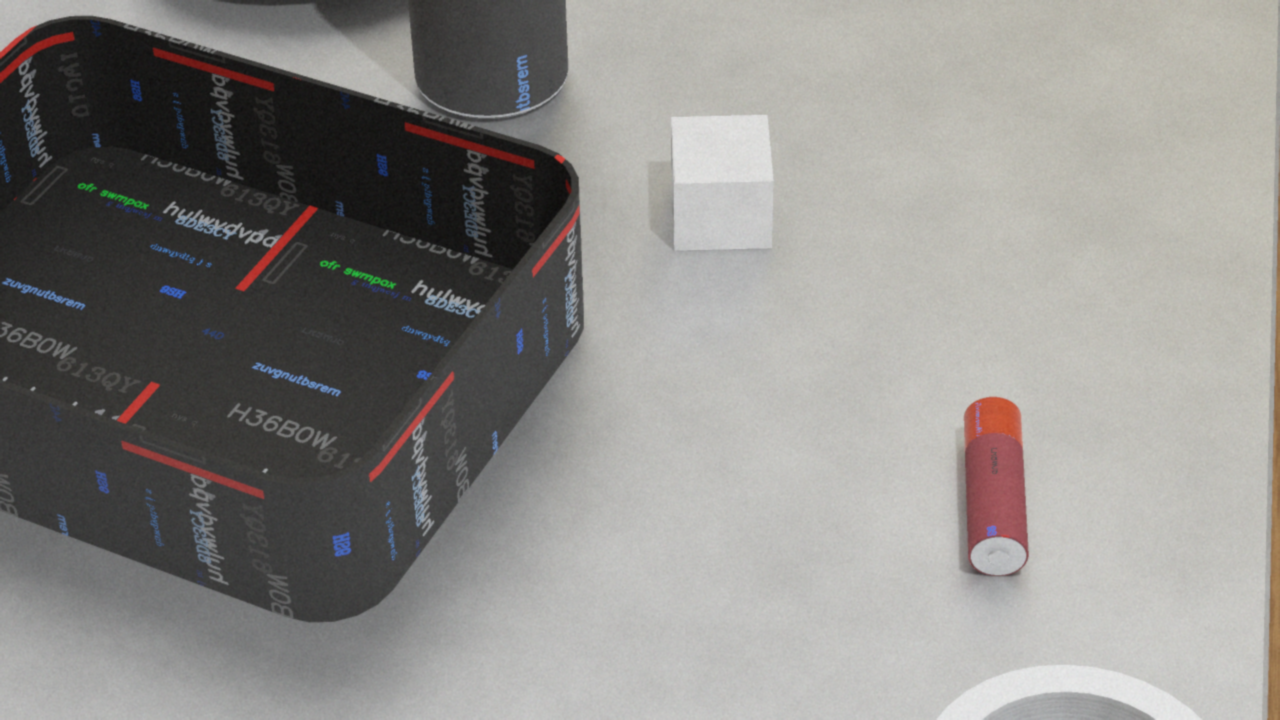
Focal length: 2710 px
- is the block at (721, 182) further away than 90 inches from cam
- no
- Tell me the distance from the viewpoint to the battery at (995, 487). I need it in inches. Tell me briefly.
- Maybe 37 inches.
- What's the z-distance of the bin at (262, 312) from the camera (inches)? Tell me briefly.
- Looks like 41 inches.
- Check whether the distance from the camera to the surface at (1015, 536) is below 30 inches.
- no
